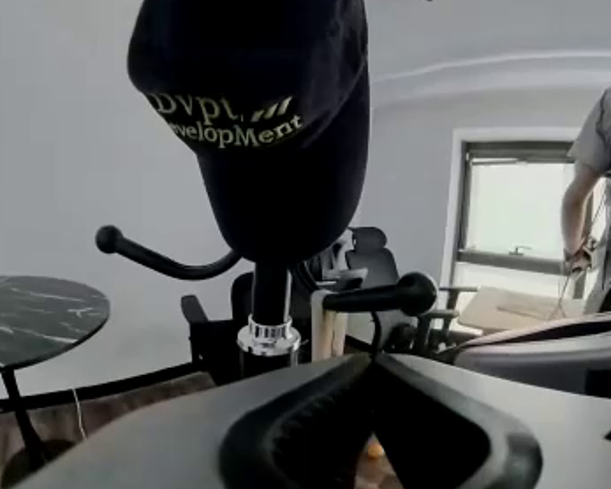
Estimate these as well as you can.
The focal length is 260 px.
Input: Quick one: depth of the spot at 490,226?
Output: ~65.4 in
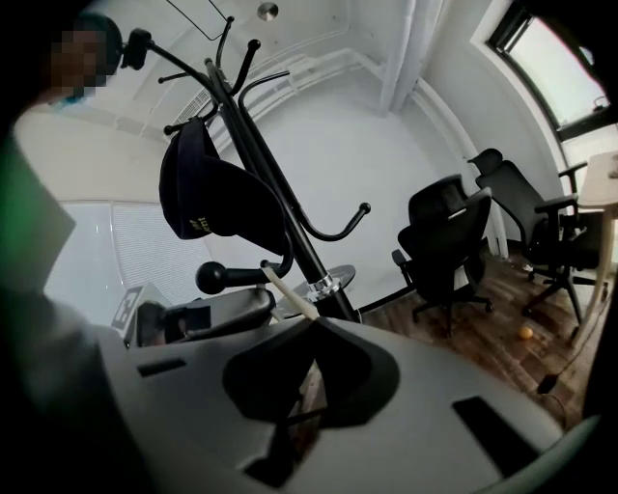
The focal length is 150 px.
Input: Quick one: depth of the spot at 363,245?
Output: ~58.5 in
